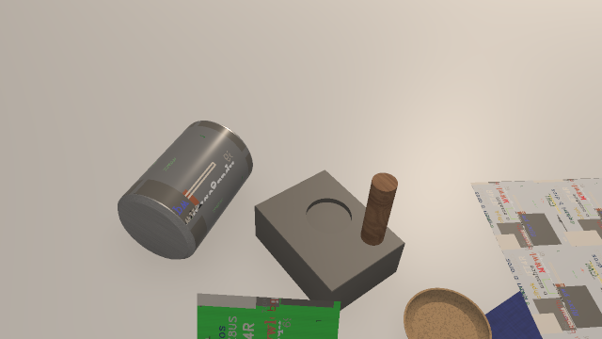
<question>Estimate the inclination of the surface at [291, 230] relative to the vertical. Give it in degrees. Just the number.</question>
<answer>90</answer>
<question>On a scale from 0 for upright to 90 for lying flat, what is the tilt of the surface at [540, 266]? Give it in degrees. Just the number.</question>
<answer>90</answer>
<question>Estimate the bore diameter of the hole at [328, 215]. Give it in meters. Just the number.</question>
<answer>0.039</answer>
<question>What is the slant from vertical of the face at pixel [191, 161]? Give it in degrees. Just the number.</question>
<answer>79</answer>
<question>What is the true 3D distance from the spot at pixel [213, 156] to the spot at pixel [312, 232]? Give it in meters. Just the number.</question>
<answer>0.107</answer>
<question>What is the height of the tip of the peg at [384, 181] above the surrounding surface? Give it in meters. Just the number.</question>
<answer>0.064</answer>
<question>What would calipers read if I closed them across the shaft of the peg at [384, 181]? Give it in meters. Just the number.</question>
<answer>0.019</answer>
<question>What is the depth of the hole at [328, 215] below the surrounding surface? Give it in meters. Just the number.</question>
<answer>0.005</answer>
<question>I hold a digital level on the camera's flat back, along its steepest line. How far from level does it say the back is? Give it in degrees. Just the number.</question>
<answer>46</answer>
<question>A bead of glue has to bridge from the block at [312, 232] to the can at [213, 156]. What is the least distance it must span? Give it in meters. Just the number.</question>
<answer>0.026</answer>
